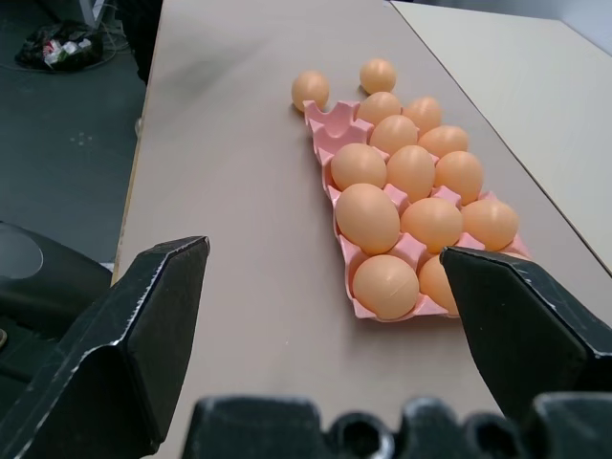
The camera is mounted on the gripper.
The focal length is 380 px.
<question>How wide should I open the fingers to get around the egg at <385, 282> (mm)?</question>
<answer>Roughly 39 millimeters.</answer>
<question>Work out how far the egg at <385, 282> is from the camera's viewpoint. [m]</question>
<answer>About 0.22 meters.</answer>
